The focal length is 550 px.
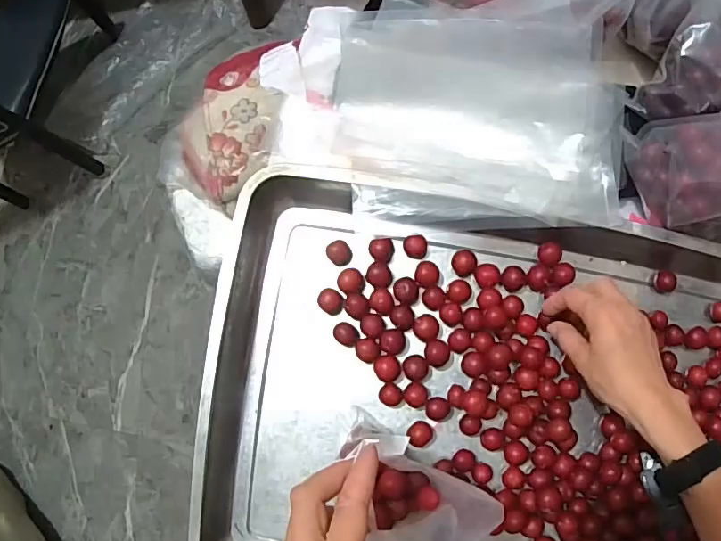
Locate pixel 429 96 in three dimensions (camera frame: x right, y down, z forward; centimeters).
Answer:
(5.8, -16.5, 49.8)

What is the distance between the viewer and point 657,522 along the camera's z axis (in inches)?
16.00

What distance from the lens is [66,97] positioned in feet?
5.106

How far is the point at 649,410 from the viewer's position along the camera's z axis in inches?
13.55

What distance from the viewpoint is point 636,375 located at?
36.2 centimetres

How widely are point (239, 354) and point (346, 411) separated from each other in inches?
4.52

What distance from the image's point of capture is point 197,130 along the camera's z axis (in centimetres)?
87.2

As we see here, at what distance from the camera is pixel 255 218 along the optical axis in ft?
1.680

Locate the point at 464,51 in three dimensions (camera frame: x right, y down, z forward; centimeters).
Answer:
(8.4, -20.1, 46.6)

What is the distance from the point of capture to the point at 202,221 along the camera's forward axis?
90.0 cm

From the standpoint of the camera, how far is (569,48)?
439 mm

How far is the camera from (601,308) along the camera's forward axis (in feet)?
1.293

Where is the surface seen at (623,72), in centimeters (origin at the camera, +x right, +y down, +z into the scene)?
(27.4, -23.2, 53.2)
